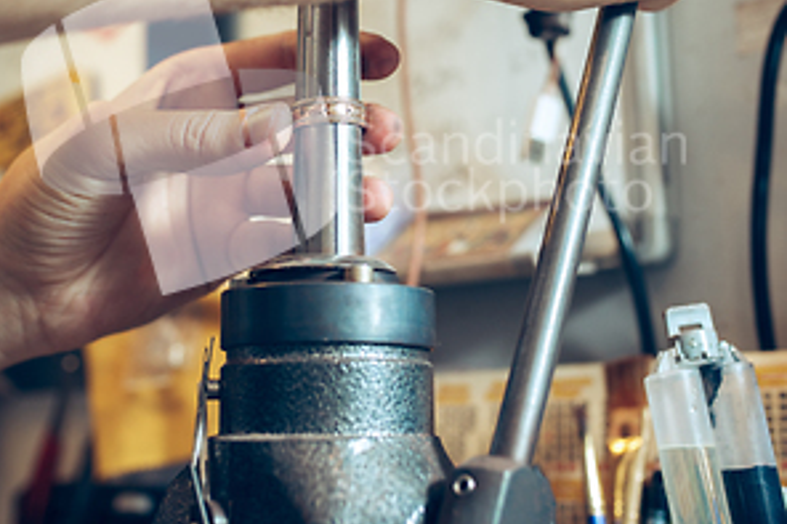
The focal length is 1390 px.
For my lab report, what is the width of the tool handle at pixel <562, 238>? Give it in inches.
0.5 inches
